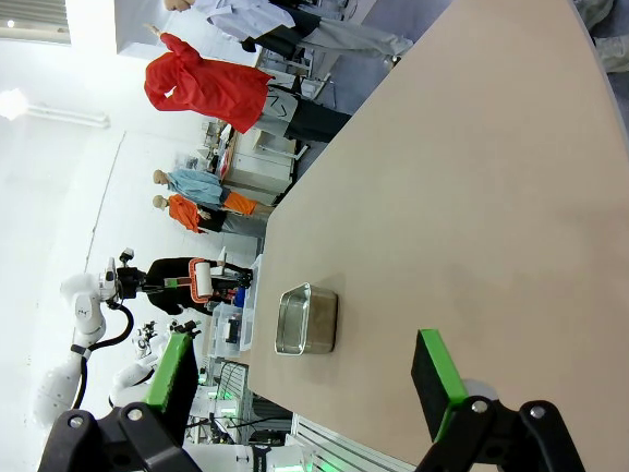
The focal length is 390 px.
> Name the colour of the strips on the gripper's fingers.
green
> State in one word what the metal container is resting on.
table
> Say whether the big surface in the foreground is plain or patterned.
plain
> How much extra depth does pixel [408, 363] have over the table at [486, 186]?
2.6 inches
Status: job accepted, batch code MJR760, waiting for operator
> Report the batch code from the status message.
MJR760
